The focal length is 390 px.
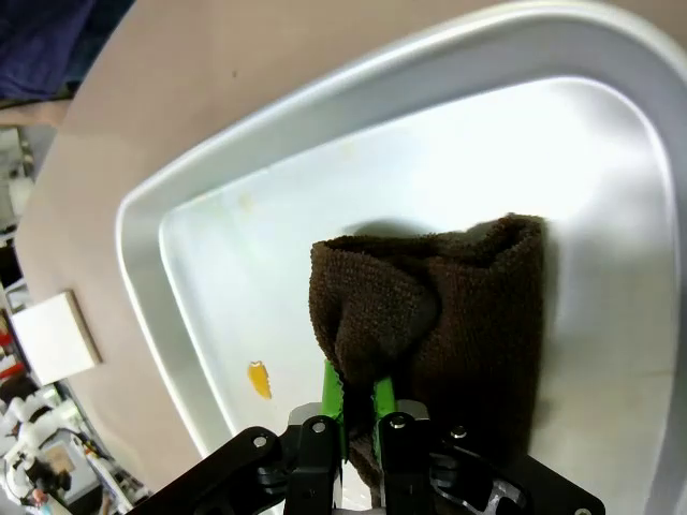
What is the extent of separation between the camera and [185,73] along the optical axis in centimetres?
17.7

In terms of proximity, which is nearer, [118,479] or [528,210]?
[528,210]

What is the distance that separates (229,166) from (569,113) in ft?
0.443

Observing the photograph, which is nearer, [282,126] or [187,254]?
[282,126]

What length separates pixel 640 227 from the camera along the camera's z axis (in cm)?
9.0

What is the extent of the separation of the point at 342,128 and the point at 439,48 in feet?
0.162

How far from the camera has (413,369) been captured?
119mm

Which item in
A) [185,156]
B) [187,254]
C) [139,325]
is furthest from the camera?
[139,325]

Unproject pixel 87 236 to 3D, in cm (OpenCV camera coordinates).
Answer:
(-25.2, -2.9, 32.7)

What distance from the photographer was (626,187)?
0.090 meters

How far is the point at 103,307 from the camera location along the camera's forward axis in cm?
36.2

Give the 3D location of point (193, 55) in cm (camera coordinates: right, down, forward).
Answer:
(-7.6, -10.7, 16.9)

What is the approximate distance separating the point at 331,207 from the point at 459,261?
0.206ft

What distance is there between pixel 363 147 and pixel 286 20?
0.209 ft

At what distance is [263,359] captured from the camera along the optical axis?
0.212 meters

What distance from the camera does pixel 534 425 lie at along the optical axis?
5.14 inches

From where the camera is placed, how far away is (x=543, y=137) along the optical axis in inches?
3.93

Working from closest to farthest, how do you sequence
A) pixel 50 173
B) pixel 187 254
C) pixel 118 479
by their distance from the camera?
1. pixel 187 254
2. pixel 50 173
3. pixel 118 479

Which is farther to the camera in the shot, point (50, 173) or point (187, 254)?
point (50, 173)

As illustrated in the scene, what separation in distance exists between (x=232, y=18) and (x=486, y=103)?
121 millimetres

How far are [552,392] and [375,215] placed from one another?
0.093 metres

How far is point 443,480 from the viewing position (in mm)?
91

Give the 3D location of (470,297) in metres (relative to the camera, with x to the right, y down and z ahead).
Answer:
(0.035, 0.009, 0.102)
